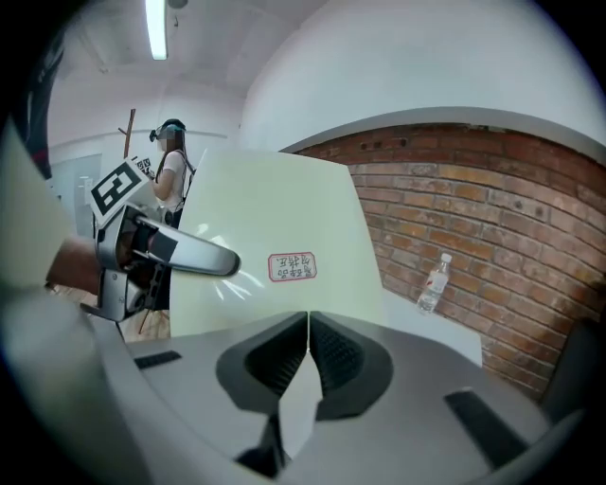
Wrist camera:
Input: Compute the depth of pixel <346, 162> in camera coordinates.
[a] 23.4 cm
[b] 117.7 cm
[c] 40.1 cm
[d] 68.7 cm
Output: d
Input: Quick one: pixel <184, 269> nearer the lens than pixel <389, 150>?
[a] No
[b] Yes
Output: b
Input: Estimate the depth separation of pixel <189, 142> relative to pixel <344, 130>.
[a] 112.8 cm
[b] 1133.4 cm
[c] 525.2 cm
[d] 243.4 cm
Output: a
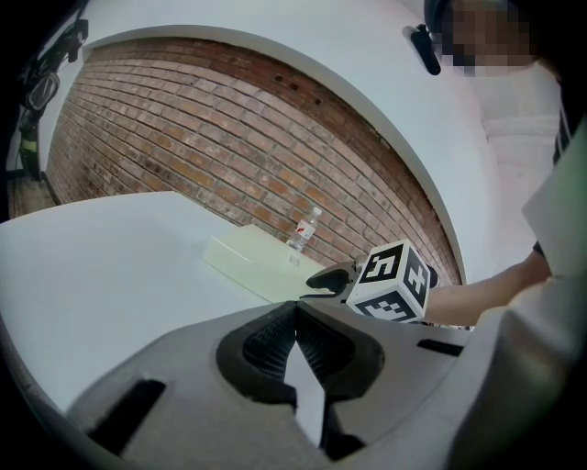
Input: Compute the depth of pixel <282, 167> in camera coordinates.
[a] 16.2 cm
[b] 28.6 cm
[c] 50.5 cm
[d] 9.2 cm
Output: c
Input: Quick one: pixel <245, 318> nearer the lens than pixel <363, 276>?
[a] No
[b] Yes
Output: b
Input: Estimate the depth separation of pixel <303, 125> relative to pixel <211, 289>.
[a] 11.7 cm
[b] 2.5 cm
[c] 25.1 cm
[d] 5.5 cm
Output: c
